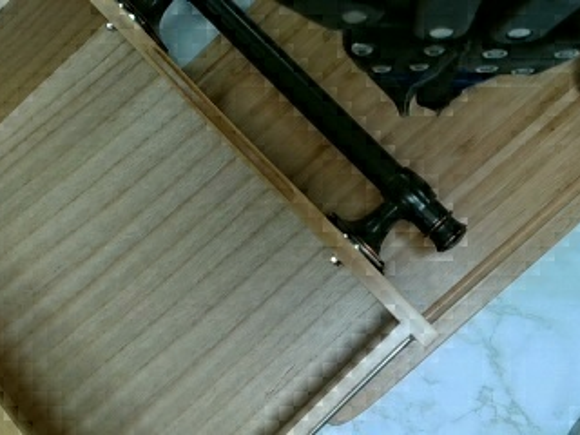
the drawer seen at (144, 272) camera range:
17.0 inches
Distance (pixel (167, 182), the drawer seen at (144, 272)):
2.8 inches
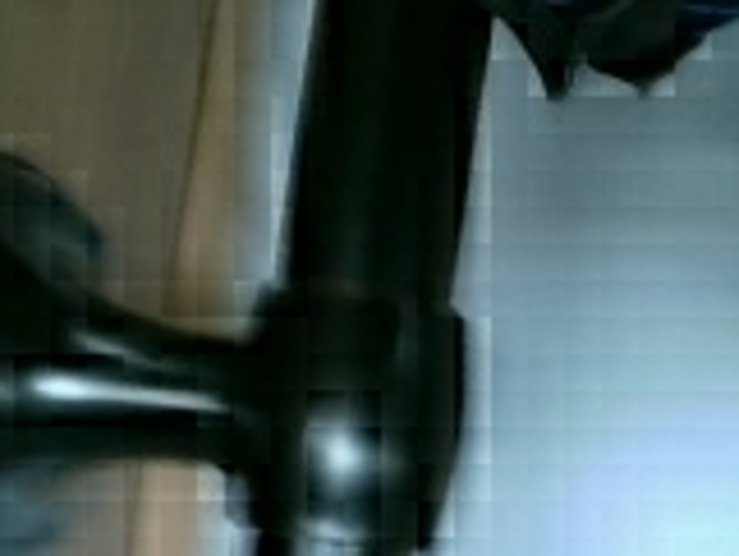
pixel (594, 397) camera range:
8.6 inches
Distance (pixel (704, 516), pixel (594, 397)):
0.9 inches
